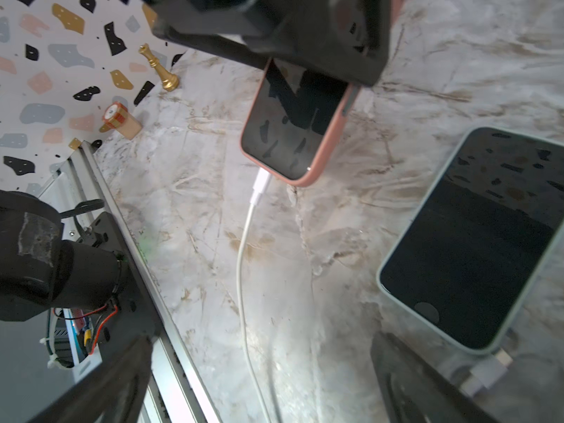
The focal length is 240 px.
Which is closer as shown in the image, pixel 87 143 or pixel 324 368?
pixel 324 368

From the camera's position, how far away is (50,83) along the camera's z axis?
36.5 centimetres

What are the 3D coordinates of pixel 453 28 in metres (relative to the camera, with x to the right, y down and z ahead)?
(0.173, -0.173, 0.254)

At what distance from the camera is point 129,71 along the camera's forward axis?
43.0cm

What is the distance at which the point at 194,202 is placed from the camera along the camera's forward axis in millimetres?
284

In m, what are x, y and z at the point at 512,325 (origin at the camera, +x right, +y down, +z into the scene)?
(0.143, 0.066, 0.160)

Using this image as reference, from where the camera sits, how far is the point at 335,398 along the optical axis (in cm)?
17.2

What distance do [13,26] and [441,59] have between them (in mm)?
558

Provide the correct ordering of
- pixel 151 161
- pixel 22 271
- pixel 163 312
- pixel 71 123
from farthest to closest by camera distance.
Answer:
1. pixel 71 123
2. pixel 151 161
3. pixel 163 312
4. pixel 22 271

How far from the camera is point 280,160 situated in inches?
5.61

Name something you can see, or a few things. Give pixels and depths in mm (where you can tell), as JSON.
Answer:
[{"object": "charging cable", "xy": [239, 274]}, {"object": "green-cased phone", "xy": [488, 238], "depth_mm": 171}]

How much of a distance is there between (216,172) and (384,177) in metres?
0.19

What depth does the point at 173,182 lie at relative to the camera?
30.9cm

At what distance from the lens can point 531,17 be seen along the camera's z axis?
232 mm

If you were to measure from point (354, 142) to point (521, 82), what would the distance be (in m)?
0.14

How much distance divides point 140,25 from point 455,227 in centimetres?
54.6

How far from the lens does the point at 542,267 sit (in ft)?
0.54

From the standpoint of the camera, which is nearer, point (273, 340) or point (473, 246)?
point (473, 246)
